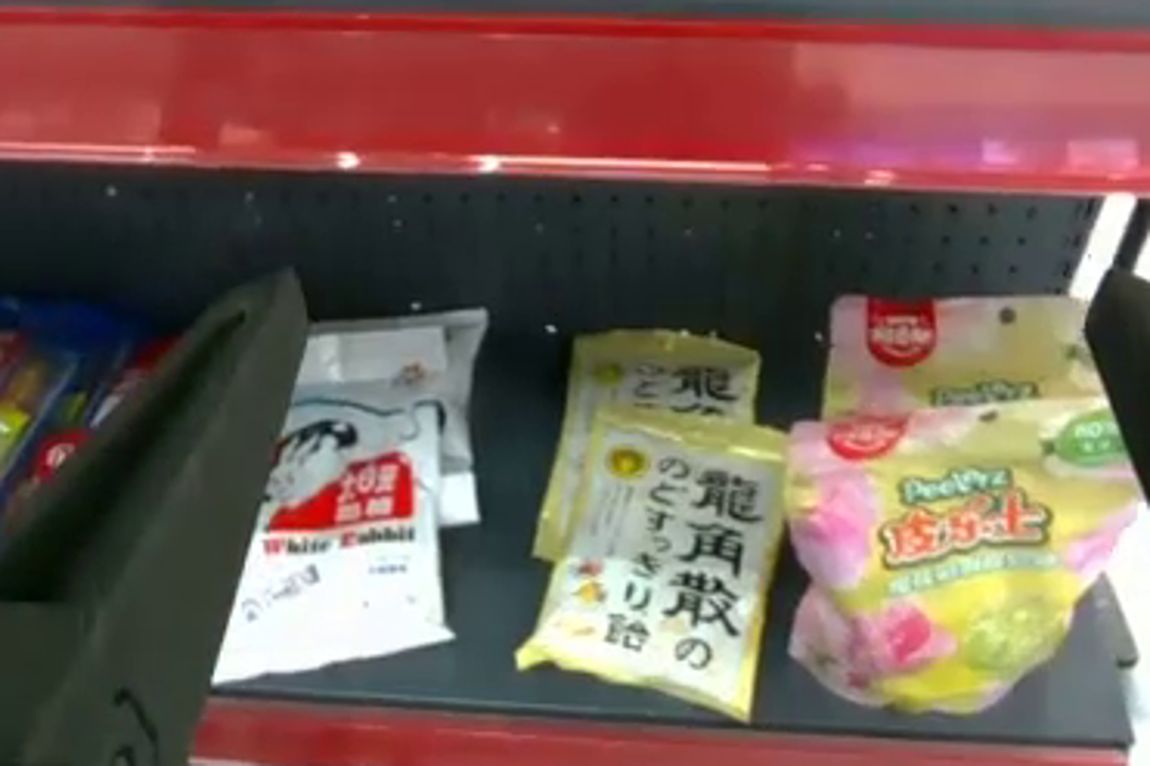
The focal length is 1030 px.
**Question:** Before the grasp: does the snack packets seen at 664,559 fit within a 240mm grip aperture?
A. Yes
B. No
**Answer:** A

**Question:** Give me the range from the camera to the snack packets seen at 664,559.
A. 607mm
B. 414mm
**Answer:** A

